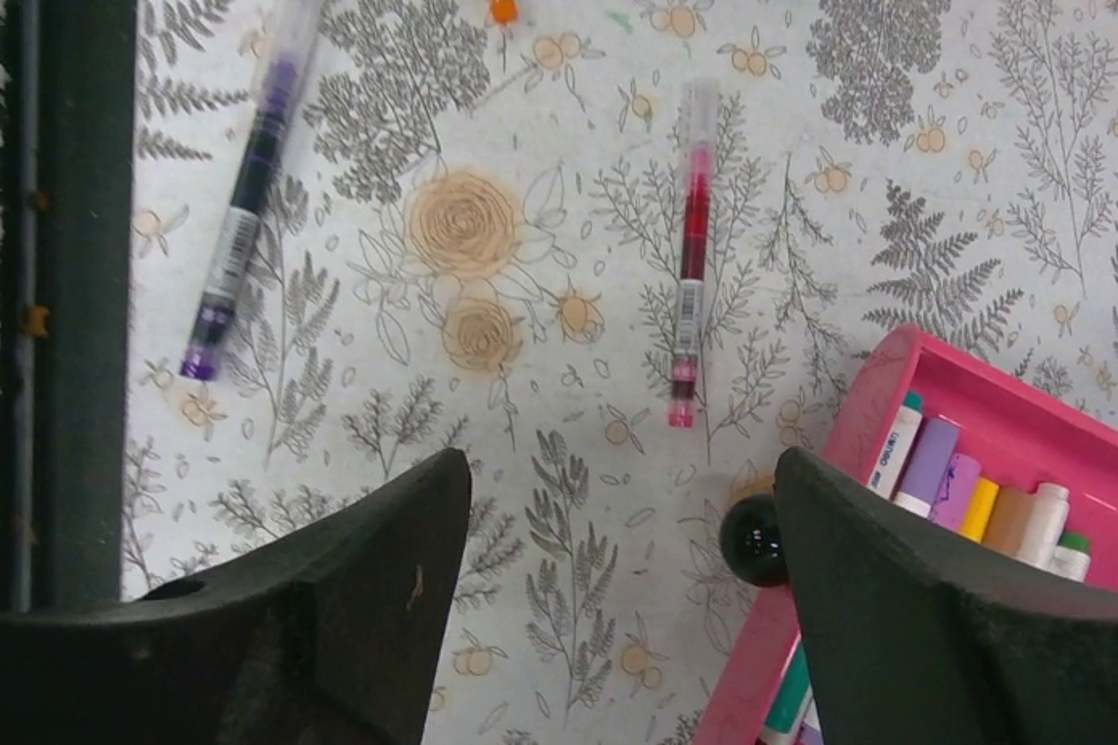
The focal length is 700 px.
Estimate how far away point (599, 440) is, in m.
0.272
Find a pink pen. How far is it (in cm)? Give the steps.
Location: (700, 92)
Edges: (684, 427), (703, 79)
Span in pixels = sqrt((703 - 684)**2 + (427 - 79)**2) = 349 px
Actual span ~ 14.2 cm
Depth = focal length * actual span / span in pixels = 700 * 14.2 / 349 = 28.5 cm
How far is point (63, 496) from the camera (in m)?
0.222
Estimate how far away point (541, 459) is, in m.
0.265
